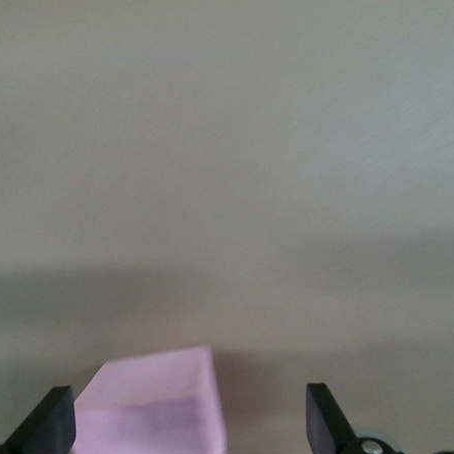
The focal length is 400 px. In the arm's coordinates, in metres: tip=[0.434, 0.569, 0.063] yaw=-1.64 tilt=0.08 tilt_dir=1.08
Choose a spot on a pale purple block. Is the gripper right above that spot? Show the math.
Pale purple block: at (149, 418)
Going straight down, the gripper lands at: (191, 390)
Gap right in the image ≈ -0.015 m
Gap up in the image ≈ -0.009 m
Image right, in the arm's axes = (cos(yaw), sin(yaw)) = (cos(-1.64), sin(-1.64)) = (-0.069, -0.998)
Image up, in the arm's axes = (-sin(yaw), cos(yaw)) = (0.998, -0.069)
Move = gap right × image right + gap up × image up = -0.015 × (-0.069, -0.998) + (-0.009) × (0.998, -0.069) = (-0.008, 0.016) m
New position = tip + move = (0.434, 0.569) + (-0.008, 0.016) = (0.426, 0.585) m
Distance to move = √((-0.008)² + 0.016²) = 0.018 m
Lined up (within 0.02 m)? 0.018 < 0.02, so yes
